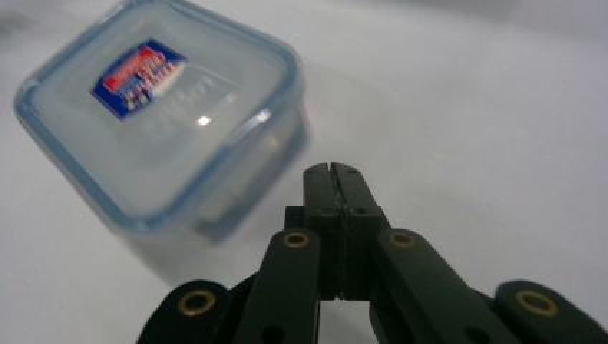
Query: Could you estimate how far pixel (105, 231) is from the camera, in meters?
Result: approximately 0.163 meters
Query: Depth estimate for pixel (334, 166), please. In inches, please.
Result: approximately 4.5 inches
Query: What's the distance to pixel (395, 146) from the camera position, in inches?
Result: approximately 5.9 inches
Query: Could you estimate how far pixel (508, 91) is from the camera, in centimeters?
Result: approximately 15.2 centimeters
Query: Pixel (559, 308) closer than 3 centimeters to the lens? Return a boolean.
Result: false
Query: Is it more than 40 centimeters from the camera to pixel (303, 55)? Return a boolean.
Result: false
